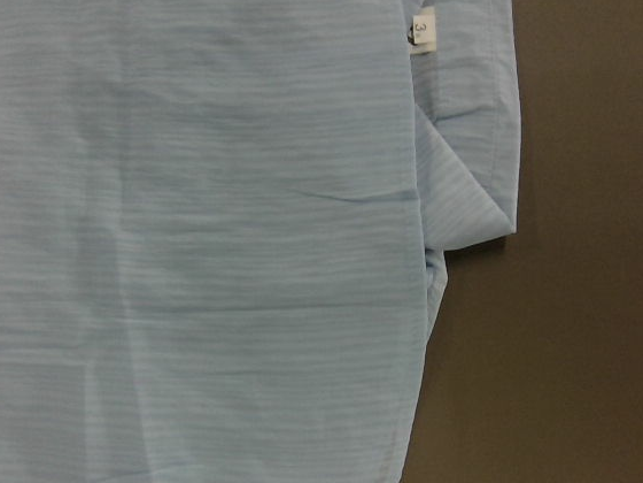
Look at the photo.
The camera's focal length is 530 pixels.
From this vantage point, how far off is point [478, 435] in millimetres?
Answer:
263 millimeters
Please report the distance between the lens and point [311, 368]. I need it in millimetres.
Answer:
271 millimeters
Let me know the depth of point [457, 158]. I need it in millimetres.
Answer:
276 millimeters
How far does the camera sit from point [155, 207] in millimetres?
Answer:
285 millimeters
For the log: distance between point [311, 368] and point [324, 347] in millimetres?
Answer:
12 millimeters
